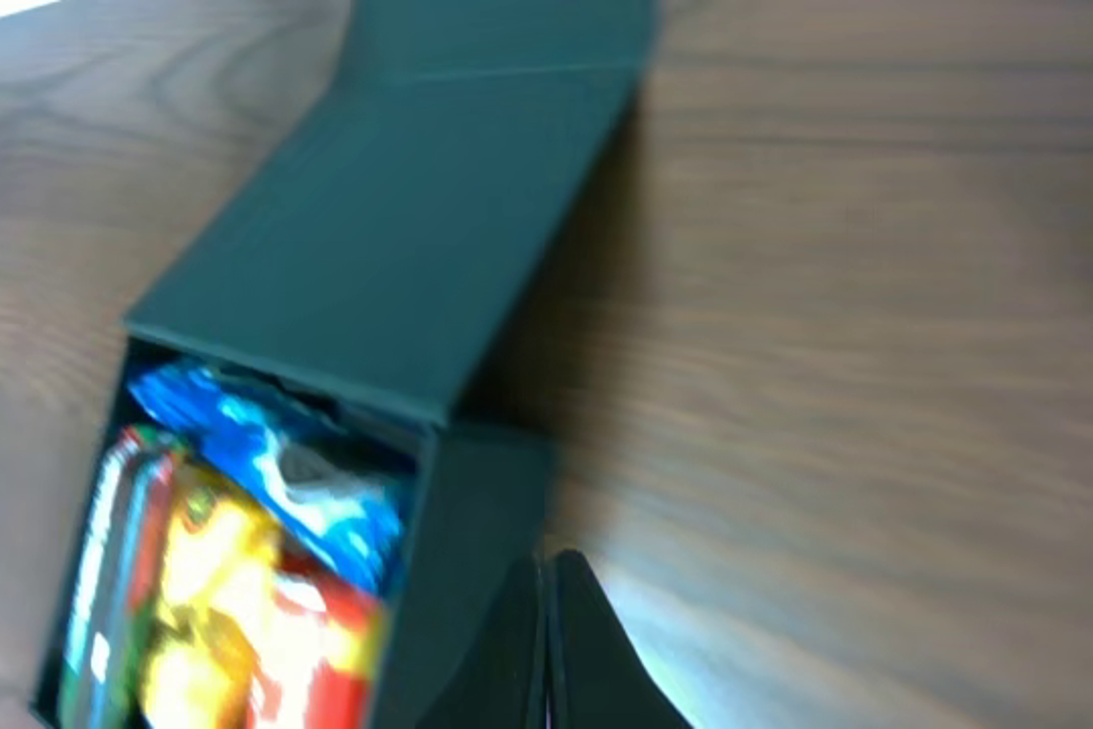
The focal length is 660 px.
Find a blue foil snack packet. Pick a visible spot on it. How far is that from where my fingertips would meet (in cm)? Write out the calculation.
Where the fingertips would meet: pixel (536, 602), depth ≈ 9.5 cm
Blue foil snack packet: pixel (322, 476), depth ≈ 23.3 cm
Ahead = object depth - fingertip depth = 23.3 - 9.5 = 13.8 cm
Right of the fingertips ≈ -7.6 cm
Down from the fingertips ≈ 0.6 cm
Total distance = sqrt(ahead^2 + right^2 + down^2) = sqrt(13.8^2 + (-7.6)^2 + 0.6^2) = 15.8 cm
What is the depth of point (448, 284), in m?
0.239
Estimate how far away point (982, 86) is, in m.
0.217
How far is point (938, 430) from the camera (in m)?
0.208
